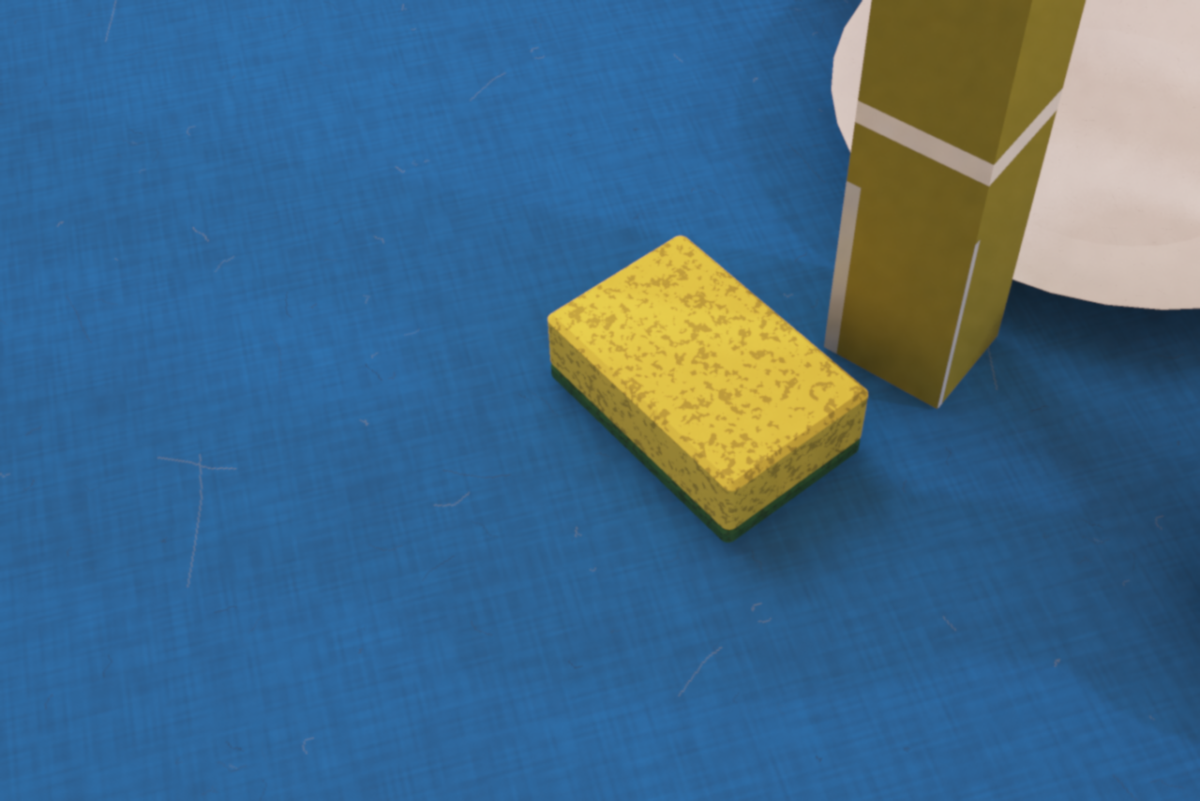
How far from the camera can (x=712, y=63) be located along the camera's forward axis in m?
0.64

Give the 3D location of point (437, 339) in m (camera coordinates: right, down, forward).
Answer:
(-0.055, -0.021, 0.552)

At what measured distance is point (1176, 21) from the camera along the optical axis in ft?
2.08

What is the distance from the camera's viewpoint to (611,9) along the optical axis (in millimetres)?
657

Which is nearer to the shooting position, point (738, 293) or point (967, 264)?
point (967, 264)

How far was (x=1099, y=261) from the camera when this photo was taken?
0.56 m

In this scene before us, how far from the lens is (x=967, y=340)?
51.7cm

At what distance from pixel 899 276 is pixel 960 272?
23 mm

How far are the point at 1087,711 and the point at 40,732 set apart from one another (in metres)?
0.29

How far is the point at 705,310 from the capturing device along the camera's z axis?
51.8cm

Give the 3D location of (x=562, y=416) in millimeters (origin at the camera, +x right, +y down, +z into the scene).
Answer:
(-12, 5, 531)

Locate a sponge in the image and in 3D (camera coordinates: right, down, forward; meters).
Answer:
(706, 385), at (0.032, -0.004, 0.499)

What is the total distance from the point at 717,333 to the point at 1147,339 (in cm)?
14.9

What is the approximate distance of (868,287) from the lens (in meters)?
0.51

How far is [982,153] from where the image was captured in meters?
0.45

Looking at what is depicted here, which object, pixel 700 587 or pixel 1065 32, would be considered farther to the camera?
pixel 700 587

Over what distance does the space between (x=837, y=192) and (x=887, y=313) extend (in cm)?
9.1

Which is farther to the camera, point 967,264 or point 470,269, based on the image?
point 470,269
